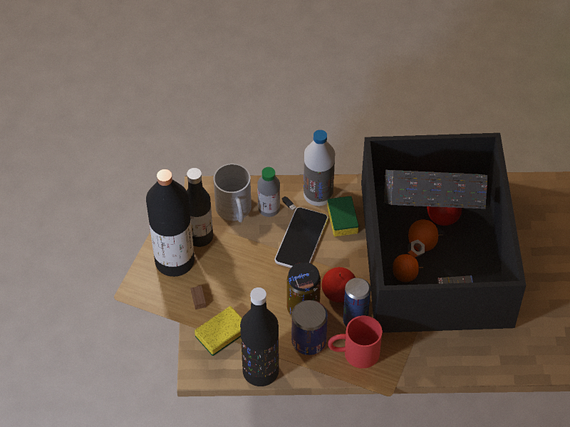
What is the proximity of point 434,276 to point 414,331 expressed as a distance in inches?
5.81

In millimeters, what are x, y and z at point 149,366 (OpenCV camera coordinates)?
(-366, 414, 3664)

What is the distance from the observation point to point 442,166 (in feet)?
10.07

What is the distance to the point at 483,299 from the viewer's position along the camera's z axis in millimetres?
2803

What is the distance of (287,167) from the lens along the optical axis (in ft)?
13.31

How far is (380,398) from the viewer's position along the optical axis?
3.61 metres

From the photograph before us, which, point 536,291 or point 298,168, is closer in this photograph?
point 536,291

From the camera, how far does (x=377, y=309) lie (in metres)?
2.82

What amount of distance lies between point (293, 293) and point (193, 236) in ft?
0.97

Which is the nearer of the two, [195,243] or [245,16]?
[195,243]

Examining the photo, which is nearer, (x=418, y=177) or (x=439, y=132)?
(x=418, y=177)

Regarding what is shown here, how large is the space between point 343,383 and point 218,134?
1472 mm

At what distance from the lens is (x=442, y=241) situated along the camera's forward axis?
3029 mm

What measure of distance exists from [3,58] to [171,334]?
3.828 ft

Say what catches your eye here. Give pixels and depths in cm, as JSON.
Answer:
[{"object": "bottle", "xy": [268, 193], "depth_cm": 300.0}]

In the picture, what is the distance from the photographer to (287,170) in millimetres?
4051

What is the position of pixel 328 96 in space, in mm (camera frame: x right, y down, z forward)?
(134, -364, 4219)

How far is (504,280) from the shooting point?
2.94 m
